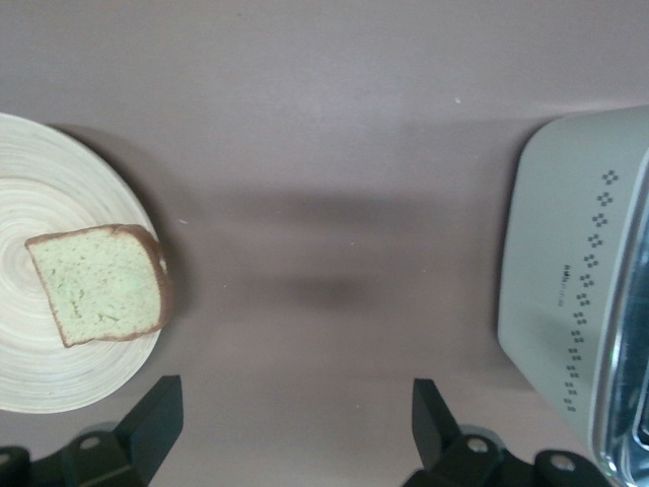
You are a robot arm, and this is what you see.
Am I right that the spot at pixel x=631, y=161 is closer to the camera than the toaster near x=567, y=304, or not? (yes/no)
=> Yes
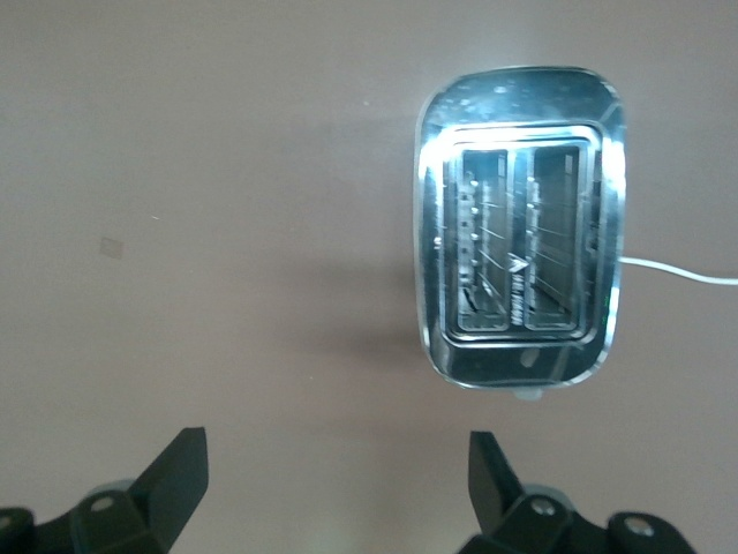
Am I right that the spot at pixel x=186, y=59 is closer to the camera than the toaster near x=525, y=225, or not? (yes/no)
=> No
